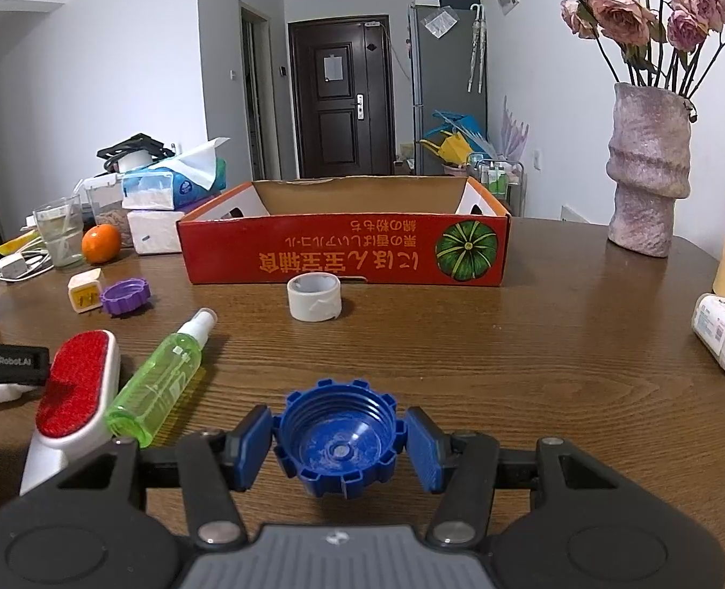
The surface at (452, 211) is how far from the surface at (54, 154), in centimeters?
approx 364.2 cm
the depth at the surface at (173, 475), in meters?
It's 0.084 m away.
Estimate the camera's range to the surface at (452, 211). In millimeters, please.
Approximately 570 mm.
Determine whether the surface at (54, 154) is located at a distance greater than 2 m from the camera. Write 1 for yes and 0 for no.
1
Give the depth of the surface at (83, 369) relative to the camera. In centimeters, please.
Approximately 22.0 cm.
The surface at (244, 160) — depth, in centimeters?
324.1 cm, roughly.
